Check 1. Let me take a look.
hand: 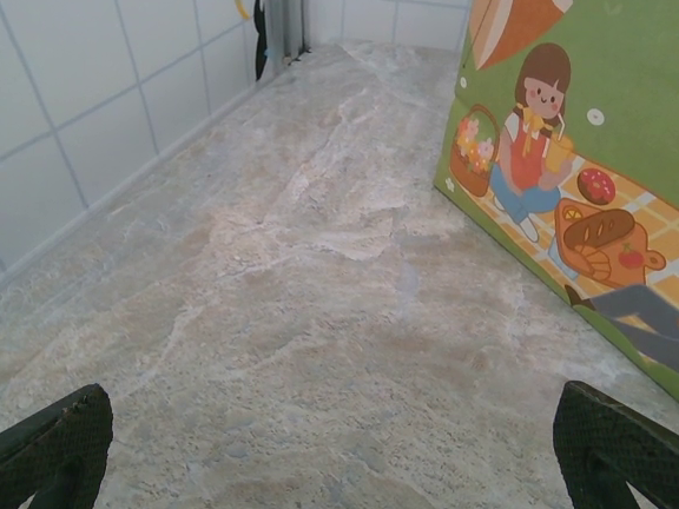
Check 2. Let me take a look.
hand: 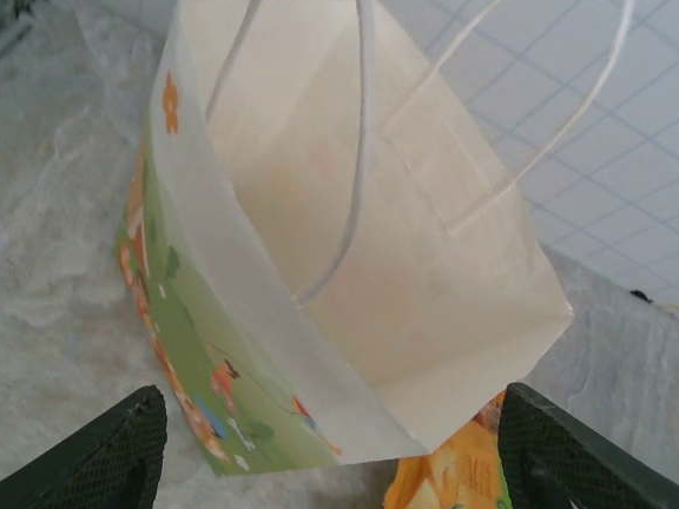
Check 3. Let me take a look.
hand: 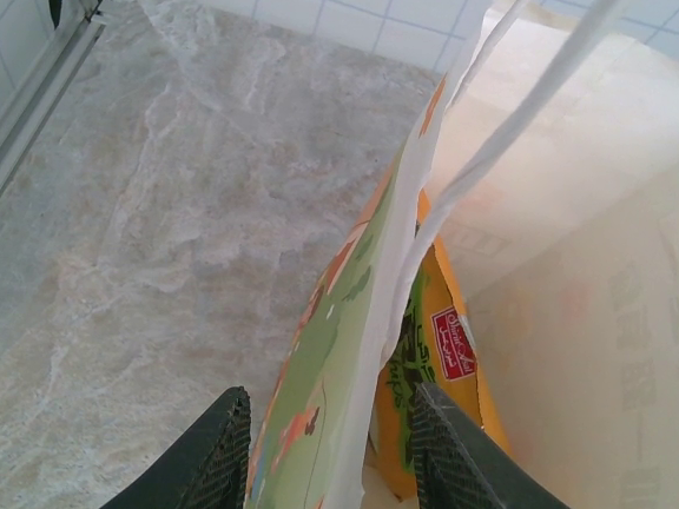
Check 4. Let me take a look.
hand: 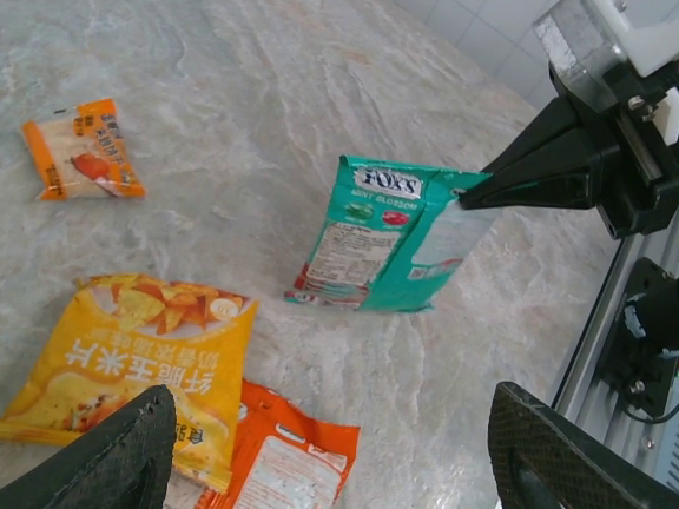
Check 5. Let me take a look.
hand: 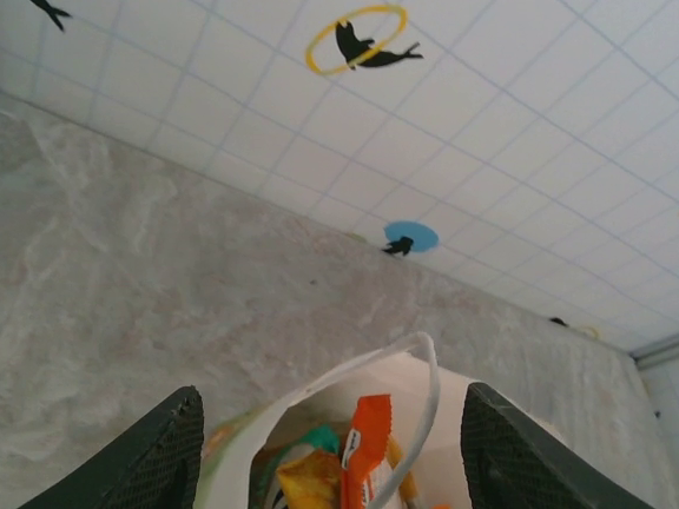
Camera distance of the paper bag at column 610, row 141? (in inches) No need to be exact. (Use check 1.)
7
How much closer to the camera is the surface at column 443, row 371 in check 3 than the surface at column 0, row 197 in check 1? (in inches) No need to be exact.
2
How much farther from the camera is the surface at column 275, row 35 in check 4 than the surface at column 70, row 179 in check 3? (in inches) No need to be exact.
7
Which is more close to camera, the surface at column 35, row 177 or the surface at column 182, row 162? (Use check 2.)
surface at column 182, row 162
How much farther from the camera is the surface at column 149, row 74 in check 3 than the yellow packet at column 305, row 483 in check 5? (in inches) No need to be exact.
9
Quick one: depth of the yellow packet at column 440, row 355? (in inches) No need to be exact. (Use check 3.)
9
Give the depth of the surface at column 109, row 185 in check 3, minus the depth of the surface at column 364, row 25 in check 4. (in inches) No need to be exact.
-10
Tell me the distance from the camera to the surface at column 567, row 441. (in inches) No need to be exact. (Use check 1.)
4
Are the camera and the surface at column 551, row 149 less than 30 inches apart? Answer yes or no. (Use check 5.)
Yes.
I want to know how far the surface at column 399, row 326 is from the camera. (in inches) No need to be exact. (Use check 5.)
25
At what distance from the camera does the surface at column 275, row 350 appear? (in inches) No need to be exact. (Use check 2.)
7
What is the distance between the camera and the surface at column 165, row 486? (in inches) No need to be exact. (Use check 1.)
6
